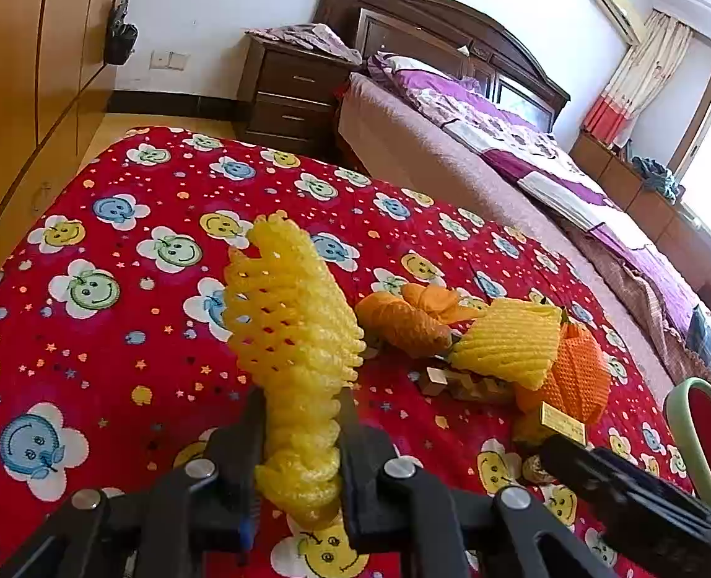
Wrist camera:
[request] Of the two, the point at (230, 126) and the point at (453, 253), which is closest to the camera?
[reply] The point at (453, 253).
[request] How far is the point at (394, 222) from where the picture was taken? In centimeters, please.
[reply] 32 cm.
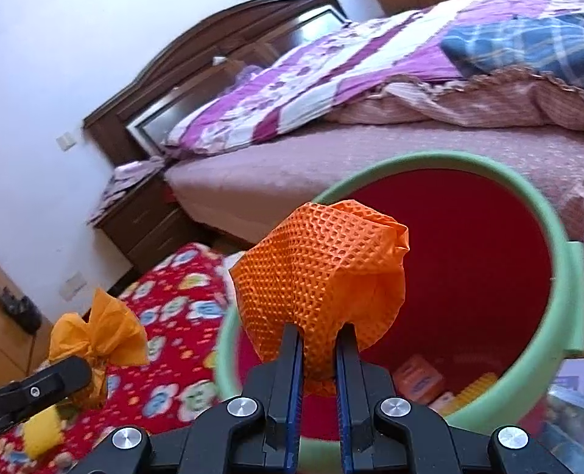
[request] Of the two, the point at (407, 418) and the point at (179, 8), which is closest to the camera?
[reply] The point at (407, 418).
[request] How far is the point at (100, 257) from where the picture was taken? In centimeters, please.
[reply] 198 cm.
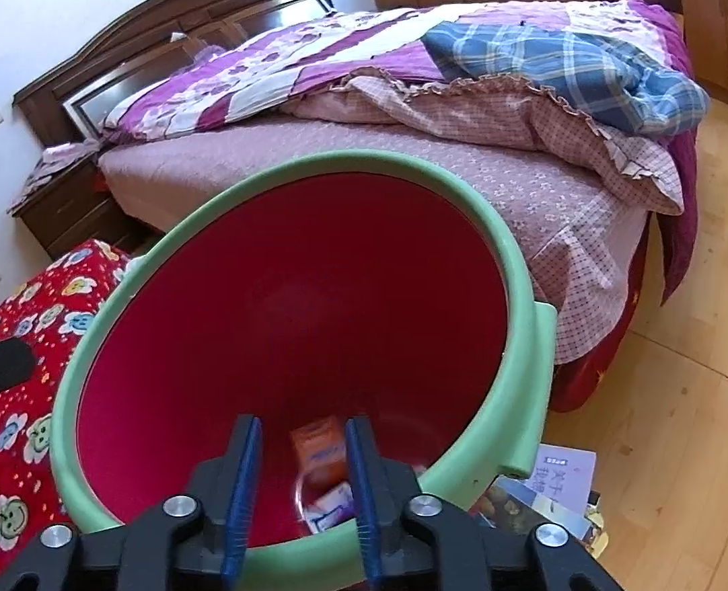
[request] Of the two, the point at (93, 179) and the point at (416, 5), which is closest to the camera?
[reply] The point at (93, 179).
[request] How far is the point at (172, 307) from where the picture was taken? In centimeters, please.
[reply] 26 cm.
